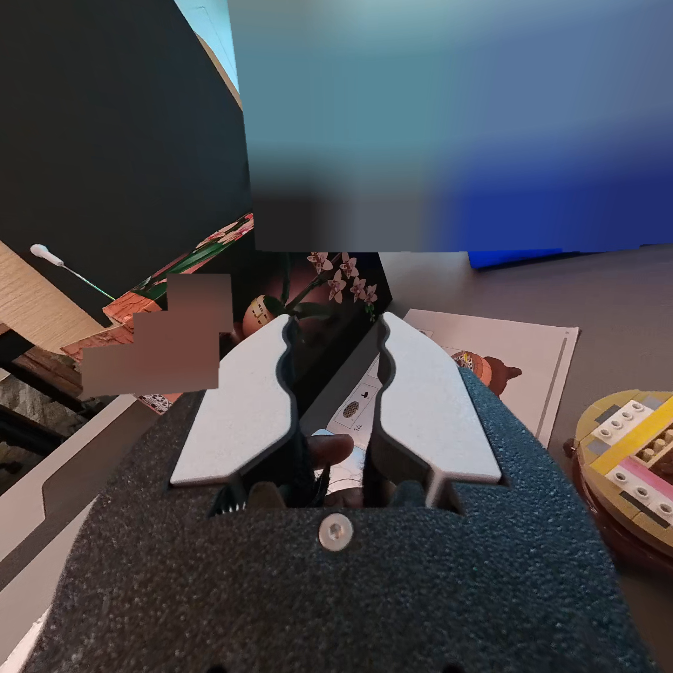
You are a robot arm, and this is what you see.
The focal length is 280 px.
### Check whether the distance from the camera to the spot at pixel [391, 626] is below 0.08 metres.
Yes

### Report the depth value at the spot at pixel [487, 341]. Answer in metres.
About 0.297 metres.

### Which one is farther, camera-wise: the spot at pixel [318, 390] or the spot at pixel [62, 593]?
That's the spot at pixel [318, 390].

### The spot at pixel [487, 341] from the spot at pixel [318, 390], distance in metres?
About 0.192 metres apart.

